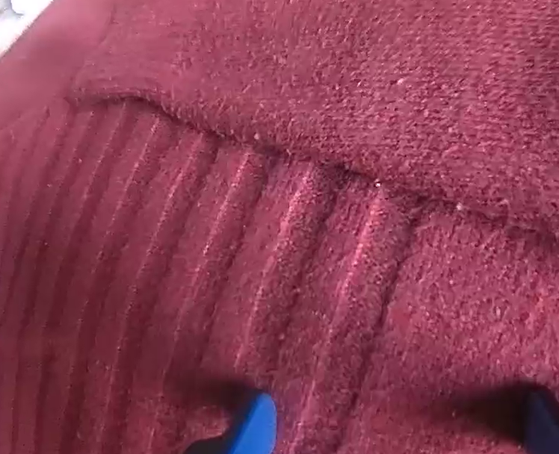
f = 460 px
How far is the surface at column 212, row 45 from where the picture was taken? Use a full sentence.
The surface at column 212, row 45 is at a depth of 0.187 m.

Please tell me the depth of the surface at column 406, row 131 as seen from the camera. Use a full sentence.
The surface at column 406, row 131 appears at a camera distance of 0.134 m.

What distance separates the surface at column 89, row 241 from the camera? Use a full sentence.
The distance from the camera to the surface at column 89, row 241 comes out to 0.196 m.

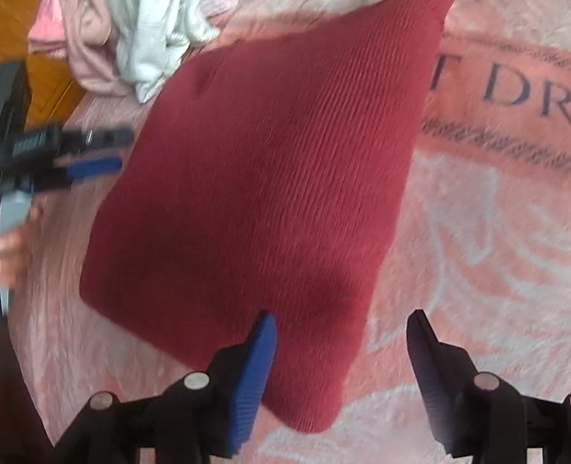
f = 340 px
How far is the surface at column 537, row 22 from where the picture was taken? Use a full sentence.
The surface at column 537, row 22 is at a depth of 0.185 m.

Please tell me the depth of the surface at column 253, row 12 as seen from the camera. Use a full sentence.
The surface at column 253, row 12 appears at a camera distance of 0.384 m.

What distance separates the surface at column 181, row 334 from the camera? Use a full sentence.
The distance from the camera to the surface at column 181, row 334 comes out to 0.196 m.

